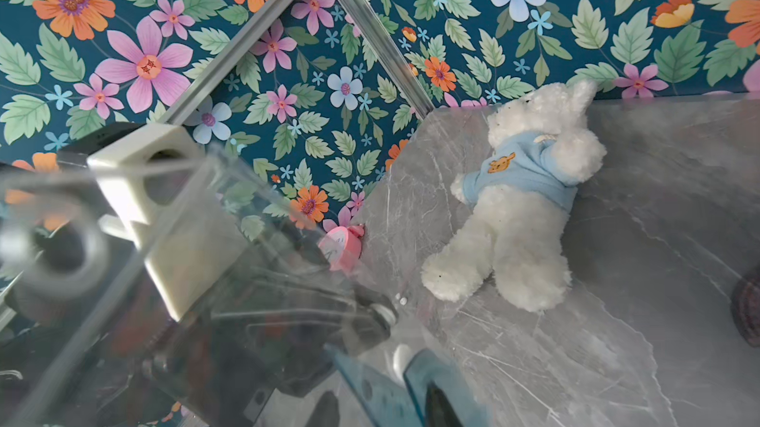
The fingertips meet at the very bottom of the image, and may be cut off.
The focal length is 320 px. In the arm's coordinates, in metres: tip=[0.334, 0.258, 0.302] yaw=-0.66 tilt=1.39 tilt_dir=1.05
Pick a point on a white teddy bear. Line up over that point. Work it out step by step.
White teddy bear: pixel (520, 202)
Spot straight below the gripper: below the picture
Offset right in the picture ≈ 0.063 m
Offset up in the picture ≈ 0.255 m
Picture right, in the arm's axes = (cos(yaw), sin(yaw)) = (cos(-0.66), sin(-0.66)) = (0.790, -0.613)
Picture up, in the arm's axes = (-sin(yaw), cos(yaw)) = (0.613, 0.790)
Move = offset right · picture right + offset up · picture up = 0.063 · (0.790, -0.613) + 0.255 · (0.613, 0.790) = (0.206, 0.163) m
New position = tip + move = (0.334, 0.258) + (0.206, 0.163) = (0.540, 0.421) m
Length of the move = √(0.206² + 0.163²) = 0.263 m
Lined up to begin with (within 0.02 m)? 0.263 ≥ 0.02, so no
